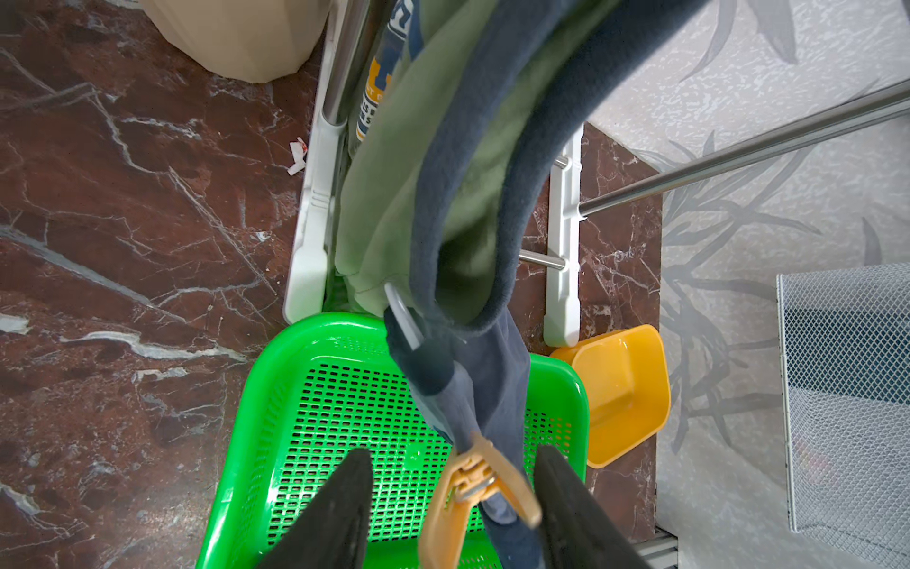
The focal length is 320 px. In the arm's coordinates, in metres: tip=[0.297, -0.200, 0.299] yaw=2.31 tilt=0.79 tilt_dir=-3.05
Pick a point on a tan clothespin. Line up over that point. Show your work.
Tan clothespin: pixel (473, 491)
Going straight down, the gripper lands at: (314, 367)
Gap right in the image ≈ 0.012 m
Gap up in the image ≈ -0.012 m
Image right, in the arm's axes = (cos(yaw), sin(yaw)) = (cos(2.31), sin(2.31)) = (-0.674, 0.739)
Image up, in the arm's axes = (-sin(yaw), cos(yaw)) = (-0.739, -0.674)
Move = gap right * image right + gap up * image up = 0.012 * (-0.674, 0.739) + (-0.012) * (-0.739, -0.674) = (0.001, 0.017) m
Target = tip + move = (0.297, -0.200) + (0.001, 0.017) = (0.298, -0.183) m
Length of the move = sqrt(0.001^2 + 0.017^2) = 0.017 m
Lined up before moving (within 0.02 m)? 0.017 < 0.02, so yes
